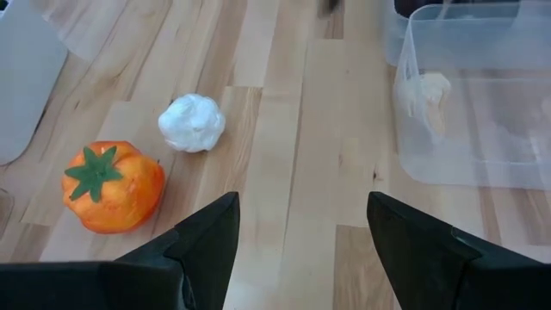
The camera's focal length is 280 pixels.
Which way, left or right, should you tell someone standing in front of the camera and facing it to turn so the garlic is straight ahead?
Right.
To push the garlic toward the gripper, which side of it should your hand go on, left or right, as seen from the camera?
Left.
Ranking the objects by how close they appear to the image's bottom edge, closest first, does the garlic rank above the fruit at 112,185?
No.
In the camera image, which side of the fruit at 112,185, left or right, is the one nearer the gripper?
Right.
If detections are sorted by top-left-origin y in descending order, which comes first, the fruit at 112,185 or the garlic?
The fruit.
